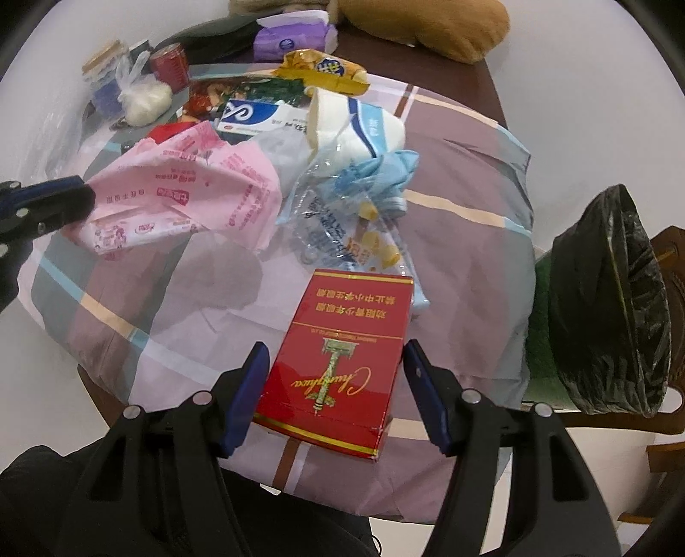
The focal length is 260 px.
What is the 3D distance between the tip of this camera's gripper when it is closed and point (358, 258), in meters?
0.09

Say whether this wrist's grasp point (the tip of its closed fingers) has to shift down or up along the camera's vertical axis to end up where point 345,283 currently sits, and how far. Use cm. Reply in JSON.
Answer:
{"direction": "up", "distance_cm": 3.4}

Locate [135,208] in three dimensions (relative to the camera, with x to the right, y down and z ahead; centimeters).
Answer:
(-11.4, -3.9, 11.0)

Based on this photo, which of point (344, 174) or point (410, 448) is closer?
point (410, 448)

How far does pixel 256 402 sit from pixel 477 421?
7.8cm

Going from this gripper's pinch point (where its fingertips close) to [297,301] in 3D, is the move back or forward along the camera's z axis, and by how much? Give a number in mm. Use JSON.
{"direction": "forward", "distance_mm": 73}

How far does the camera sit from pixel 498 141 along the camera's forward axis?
287 mm

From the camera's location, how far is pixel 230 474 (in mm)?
149

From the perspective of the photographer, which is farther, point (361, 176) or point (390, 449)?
point (361, 176)

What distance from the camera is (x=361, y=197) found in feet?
0.65

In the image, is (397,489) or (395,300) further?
(397,489)

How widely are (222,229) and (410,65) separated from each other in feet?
1.59

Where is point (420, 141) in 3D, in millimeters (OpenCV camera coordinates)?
(96, -163, 272)

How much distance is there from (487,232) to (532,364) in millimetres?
145

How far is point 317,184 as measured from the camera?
210 millimetres

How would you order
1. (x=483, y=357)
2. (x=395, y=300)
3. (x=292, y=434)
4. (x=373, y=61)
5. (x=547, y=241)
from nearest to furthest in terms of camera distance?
(x=292, y=434), (x=395, y=300), (x=483, y=357), (x=373, y=61), (x=547, y=241)

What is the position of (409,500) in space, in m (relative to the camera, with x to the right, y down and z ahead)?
(0.055, 0.176, 0.148)

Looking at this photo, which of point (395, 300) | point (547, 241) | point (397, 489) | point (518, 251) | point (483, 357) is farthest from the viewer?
point (547, 241)

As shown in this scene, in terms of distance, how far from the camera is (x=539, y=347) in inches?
7.82

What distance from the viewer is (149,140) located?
112 millimetres

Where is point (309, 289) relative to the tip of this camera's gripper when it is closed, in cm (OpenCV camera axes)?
(-1.7, -3.1, 0.9)

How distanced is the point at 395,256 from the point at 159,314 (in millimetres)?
201

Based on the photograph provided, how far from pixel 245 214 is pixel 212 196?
0.02 metres

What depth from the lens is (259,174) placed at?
0.438 ft

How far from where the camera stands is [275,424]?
95 mm

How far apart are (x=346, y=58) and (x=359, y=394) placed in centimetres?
51.8

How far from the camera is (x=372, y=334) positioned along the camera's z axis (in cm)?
11.3
